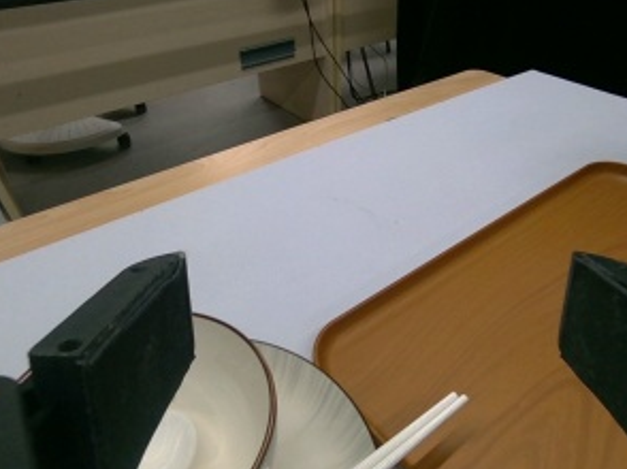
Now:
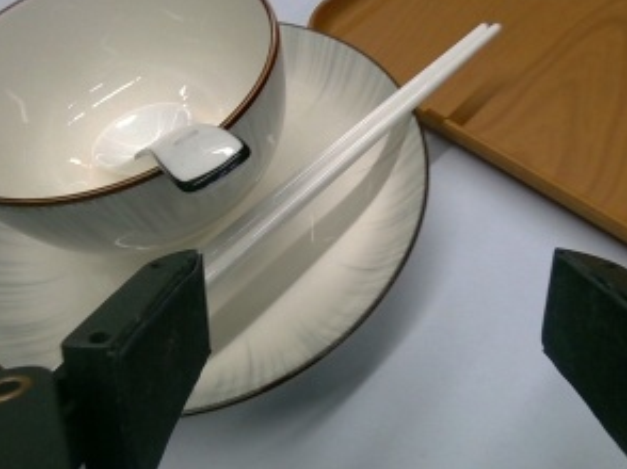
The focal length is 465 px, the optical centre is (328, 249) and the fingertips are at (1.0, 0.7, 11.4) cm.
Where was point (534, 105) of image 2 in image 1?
[497, 462]
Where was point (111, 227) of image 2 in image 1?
out of view
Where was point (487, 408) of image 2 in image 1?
out of view
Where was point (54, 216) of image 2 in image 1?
out of view
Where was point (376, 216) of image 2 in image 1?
out of view
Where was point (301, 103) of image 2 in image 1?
[292, 427]
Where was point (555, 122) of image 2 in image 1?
out of view
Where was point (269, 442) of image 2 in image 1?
out of view
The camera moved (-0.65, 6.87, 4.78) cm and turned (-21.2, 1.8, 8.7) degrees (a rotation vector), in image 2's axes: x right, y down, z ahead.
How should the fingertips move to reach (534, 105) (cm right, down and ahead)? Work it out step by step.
Same point in image 1: (497, 462)
Lens distortion: small
Without the rotation = (497, 462) rotated by (21.2, -1.8, -8.7) degrees = (483, 253)
Disparity in y = 253 - 105 = 148 px
Pixels from centre = 253 - 249 = 4 px
Depth = (focal length · move down - pixels from centre · move ahead) / disparity = (465 · 6.87 - 4 · 4.78) / 148 = (3194.55 - 19.12) / 148 = 3175.43 / 148 = 21.5 cm
Right of the camera = (x - centre x) · depth / focal length = (534 - 328) · 21.5 / 465 = 9.5 cm
Down from the camera = (y - centre y) · depth / focal length = (105 - 249) · 21.5 / 465 = -6.7 cm
From the fingertips = (right, down, depth) - fingertips = (9.5, -6.7, 21.5) - (1.0, 0.7, 11.4) = (8.5, -7.4, 10.1) cm
Between the fingers? no
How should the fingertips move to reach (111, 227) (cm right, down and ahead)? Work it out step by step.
Same point in image 1: out of view, so can't triangulate
Depth by eye ≈ 13.0 cm
Right of the camera = (x - centre x) · depth / focal length = (111 - 328) · 13.0 / 465 = -6.1 cm
Down from the camera = (y - centre y) · depth / focal length = (227 - 249) · 13.0 / 465 = -0.6 cm
From the fingertips = (right, down, depth) - fingertips = (-6.1, -0.6, 13.0) - (1.0, 0.7, 11.4) = (-7.1, -1.3, 1.6) cm
Between the fingers? no
